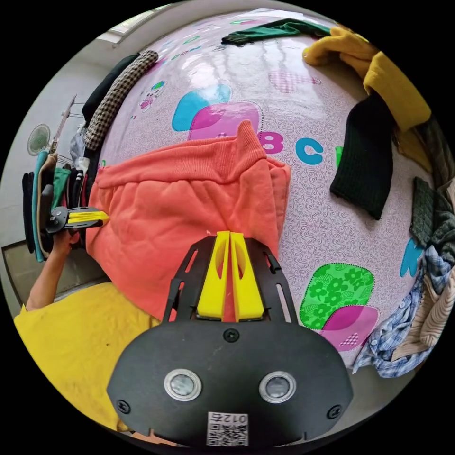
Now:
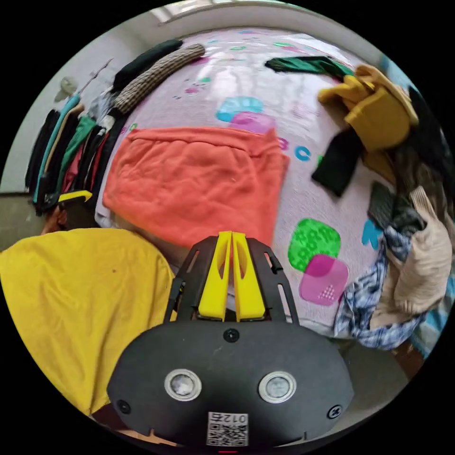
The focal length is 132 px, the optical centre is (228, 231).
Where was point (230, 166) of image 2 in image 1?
[188, 214]
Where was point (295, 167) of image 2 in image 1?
[301, 179]
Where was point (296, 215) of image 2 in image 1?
[311, 262]
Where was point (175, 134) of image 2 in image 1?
[125, 174]
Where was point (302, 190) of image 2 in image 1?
[317, 219]
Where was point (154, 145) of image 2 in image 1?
[113, 194]
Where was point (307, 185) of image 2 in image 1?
[325, 207]
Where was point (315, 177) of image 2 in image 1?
[336, 190]
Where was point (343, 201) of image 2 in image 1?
[382, 222]
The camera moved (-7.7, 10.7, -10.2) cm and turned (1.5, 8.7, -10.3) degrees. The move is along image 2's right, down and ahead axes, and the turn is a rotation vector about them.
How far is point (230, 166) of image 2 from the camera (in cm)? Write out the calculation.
Same point in image 1: (188, 214)
Lens distortion: small
With the camera's turn undone = (188, 214) rotated by (-1.5, -8.7, 10.3) degrees = (169, 207)
Shift in x = 169 - 230 = -61 px
Pixels from centre = 169 - 228 = -59 px
Depth = (focal length * move right - pixels from centre * move ahead) / shift = (132 * (-7.7) - (-59) * (-10.2)) / (-61) = (-1016.4 - 601.8) / (-61) = -1618.2 / (-61) = 26.5 cm
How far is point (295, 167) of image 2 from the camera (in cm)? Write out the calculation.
Same point in image 1: (301, 179)
Lens distortion: too large to triangulate
Depth by eye ≈ 28.2 cm
